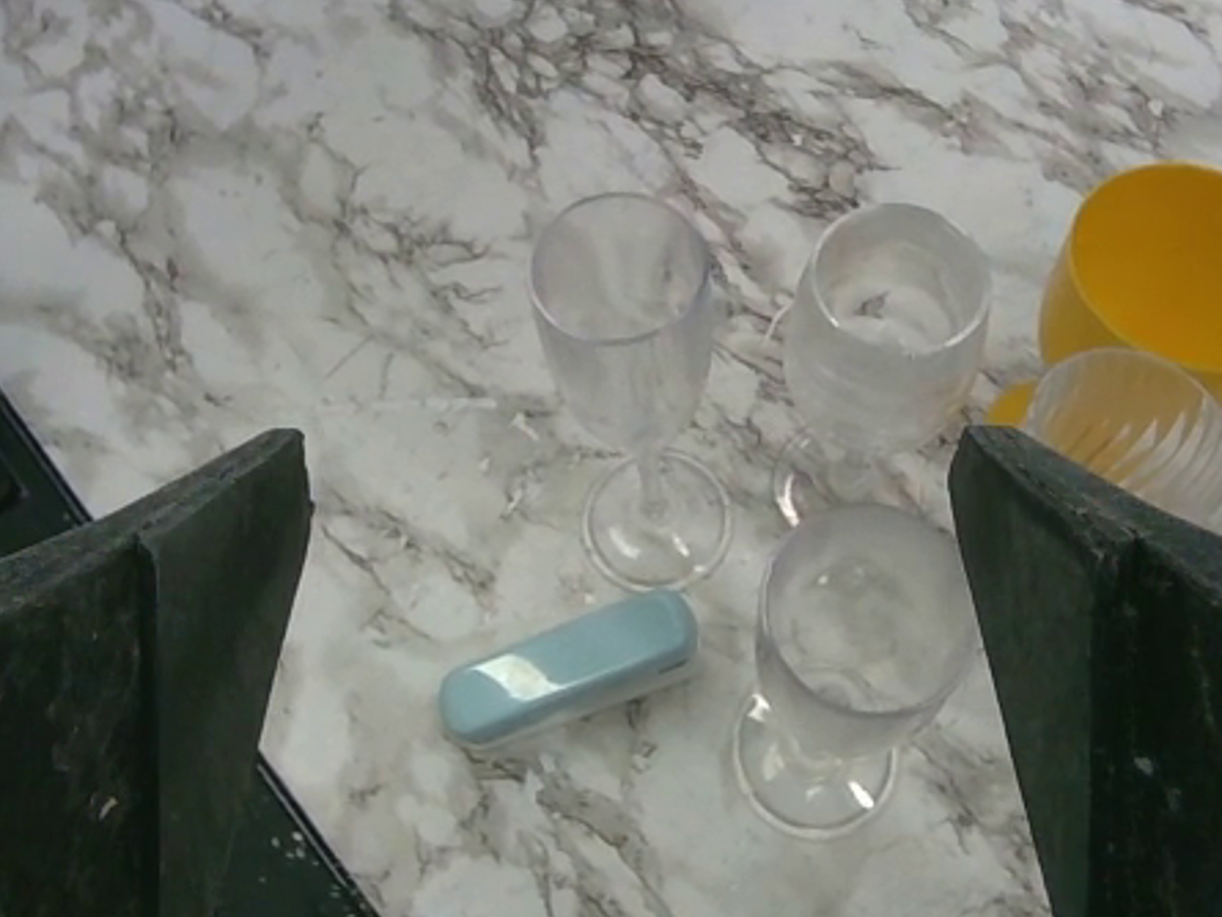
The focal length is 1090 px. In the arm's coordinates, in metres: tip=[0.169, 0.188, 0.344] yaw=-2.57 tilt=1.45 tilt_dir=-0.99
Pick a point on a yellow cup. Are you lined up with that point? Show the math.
Yellow cup: at (1184, 278)
Where the gripper would land if lowered vertically: (688, 806)
Error right in the image ≈ 0.188 m
Error up in the image ≈ 0.155 m
Image right, in the arm's axes = (cos(yaw), sin(yaw)) = (cos(-2.57), sin(-2.57)) = (-0.841, -0.541)
Image up, in the arm's axes = (-sin(yaw), cos(yaw)) = (0.541, -0.841)
Move = error right * image right + error up * image up = 0.188 * (-0.841, -0.541) + 0.155 * (0.541, -0.841) = (-0.074, -0.232) m
New position = tip + move = (0.169, 0.188) + (-0.074, -0.232) = (0.095, -0.044) m
Distance to move = sqrt((-0.074)^2 + (-0.232)^2) = 0.244 m
Lined up (within 0.02 m)? 0.244 >= 0.02, so no
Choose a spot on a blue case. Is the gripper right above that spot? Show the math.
Blue case: at (567, 671)
Where the gripper would land if lowered vertically: (688, 806)
Error right in the image ≈ -0.045 m
Error up in the image ≈ 0.043 m
Image right, in the arm's axes = (cos(yaw), sin(yaw)) = (cos(-2.57), sin(-2.57)) = (-0.841, -0.541)
Image up, in the arm's axes = (-sin(yaw), cos(yaw)) = (0.541, -0.841)
Move = error right * image right + error up * image up = -0.045 * (-0.841, -0.541) + 0.043 * (0.541, -0.841) = (0.061, -0.012) m
New position = tip + move = (0.169, 0.188) + (0.061, -0.012) = (0.230, 0.176) m
Distance to move = sqrt(0.061^2 + (-0.012)^2) = 0.062 m
Lined up (within 0.02 m)? 0.062 >= 0.02, so no
